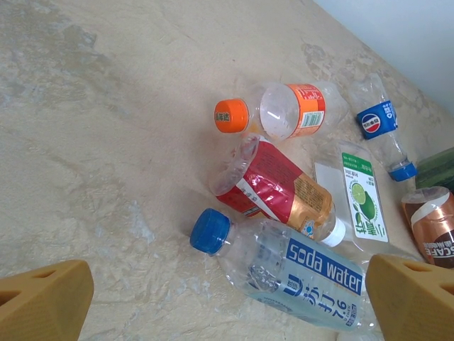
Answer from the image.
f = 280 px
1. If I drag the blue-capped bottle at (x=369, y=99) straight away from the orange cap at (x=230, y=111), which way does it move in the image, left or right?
right
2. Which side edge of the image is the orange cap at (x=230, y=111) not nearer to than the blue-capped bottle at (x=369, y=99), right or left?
right
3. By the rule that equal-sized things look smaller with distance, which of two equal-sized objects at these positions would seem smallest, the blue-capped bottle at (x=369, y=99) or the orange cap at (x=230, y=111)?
the blue-capped bottle
